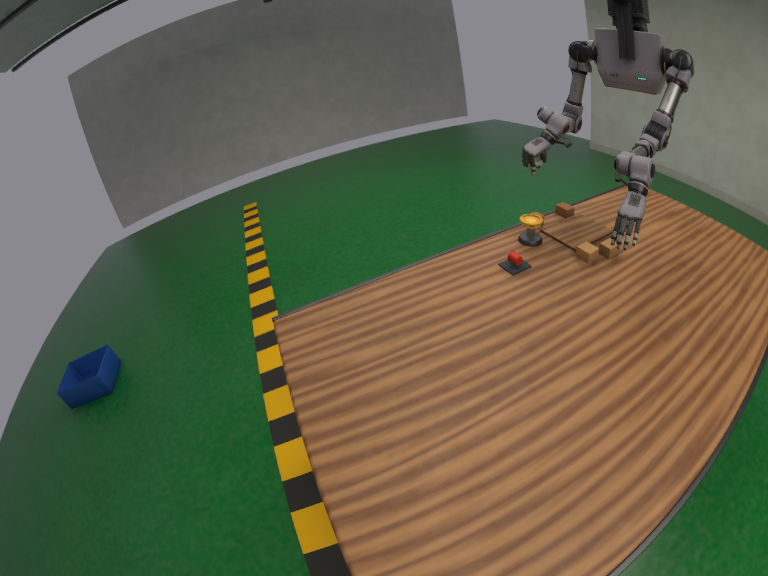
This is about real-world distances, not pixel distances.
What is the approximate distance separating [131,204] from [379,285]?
813.3cm

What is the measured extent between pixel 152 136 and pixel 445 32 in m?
7.811

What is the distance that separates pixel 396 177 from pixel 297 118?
13.155ft

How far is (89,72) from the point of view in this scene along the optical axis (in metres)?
4.255

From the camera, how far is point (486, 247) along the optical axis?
134.8cm

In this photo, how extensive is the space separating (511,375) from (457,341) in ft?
0.654

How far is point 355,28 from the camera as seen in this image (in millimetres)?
6304

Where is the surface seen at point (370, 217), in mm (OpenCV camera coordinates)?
(-151, -789, 3685)

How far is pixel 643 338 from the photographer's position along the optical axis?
2.634ft

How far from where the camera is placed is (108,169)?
562.0 cm

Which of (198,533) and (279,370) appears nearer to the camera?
(198,533)

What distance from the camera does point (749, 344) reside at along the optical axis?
627 mm

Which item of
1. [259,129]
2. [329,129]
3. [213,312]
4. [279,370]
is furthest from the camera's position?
[329,129]

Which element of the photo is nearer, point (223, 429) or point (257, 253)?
point (223, 429)

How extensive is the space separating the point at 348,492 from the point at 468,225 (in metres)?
2.873

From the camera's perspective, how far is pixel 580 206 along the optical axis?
1523 millimetres

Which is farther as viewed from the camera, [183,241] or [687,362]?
[183,241]

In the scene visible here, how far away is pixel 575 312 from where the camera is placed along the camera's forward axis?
95.7 centimetres

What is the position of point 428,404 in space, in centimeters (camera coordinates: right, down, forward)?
(11.3, 29.6, 81.1)

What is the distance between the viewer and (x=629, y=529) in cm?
42.6

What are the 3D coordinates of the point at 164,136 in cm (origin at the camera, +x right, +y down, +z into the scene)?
(-499.2, -344.6, 592.3)

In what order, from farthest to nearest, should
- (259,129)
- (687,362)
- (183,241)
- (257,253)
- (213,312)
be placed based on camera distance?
(259,129), (183,241), (257,253), (213,312), (687,362)

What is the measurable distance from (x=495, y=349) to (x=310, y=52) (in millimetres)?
8033
